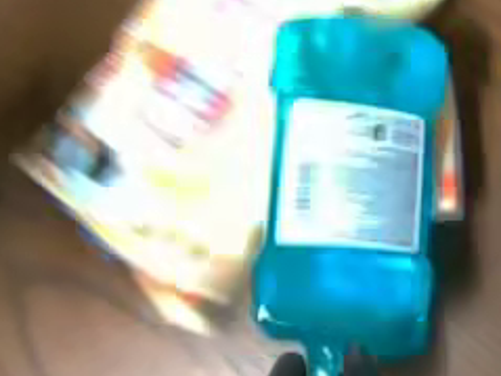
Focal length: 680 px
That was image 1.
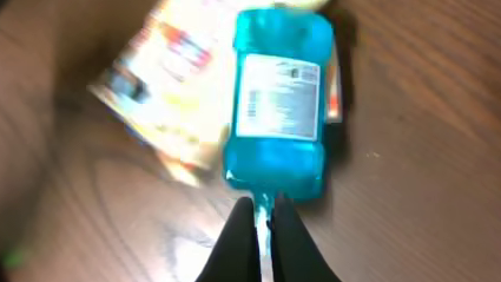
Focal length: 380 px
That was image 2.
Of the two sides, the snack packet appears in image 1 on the left.
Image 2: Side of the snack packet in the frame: left.
